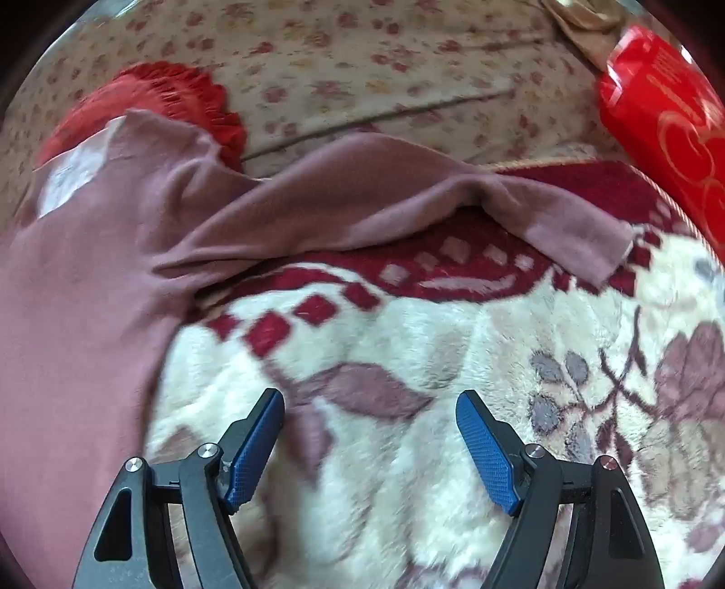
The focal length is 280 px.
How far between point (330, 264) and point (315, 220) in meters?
0.035

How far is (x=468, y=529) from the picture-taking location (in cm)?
8.6

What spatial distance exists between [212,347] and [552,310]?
0.221m

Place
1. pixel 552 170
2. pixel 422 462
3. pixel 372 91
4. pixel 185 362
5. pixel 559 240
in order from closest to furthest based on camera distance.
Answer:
1. pixel 422 462
2. pixel 185 362
3. pixel 559 240
4. pixel 552 170
5. pixel 372 91

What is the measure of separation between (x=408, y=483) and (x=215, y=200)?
0.710ft

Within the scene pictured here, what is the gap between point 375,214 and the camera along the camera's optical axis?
0.198 m

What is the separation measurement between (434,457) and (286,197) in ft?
0.594

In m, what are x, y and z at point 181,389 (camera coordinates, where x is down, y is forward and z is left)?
(0.036, 0.122, 0.097)

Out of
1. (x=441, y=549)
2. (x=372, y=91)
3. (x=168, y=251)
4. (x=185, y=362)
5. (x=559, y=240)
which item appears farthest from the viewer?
(x=372, y=91)

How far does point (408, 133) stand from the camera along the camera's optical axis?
0.881 feet

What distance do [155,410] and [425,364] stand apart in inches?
5.80

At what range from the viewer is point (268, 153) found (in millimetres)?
263

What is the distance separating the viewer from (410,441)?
0.117 meters

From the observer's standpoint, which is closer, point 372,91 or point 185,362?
point 185,362

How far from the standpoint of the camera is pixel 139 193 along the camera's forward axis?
15.8 cm

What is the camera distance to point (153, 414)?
0.355ft

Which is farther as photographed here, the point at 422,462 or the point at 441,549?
the point at 422,462

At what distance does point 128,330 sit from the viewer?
0.128 metres

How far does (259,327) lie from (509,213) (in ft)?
0.671

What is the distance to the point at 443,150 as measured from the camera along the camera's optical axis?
281mm

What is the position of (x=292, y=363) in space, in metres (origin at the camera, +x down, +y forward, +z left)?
(0.021, 0.137, 0.037)

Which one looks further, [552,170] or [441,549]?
[552,170]

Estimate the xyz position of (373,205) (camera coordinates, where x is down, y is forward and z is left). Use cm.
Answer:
(-8.7, 19.8, -0.7)
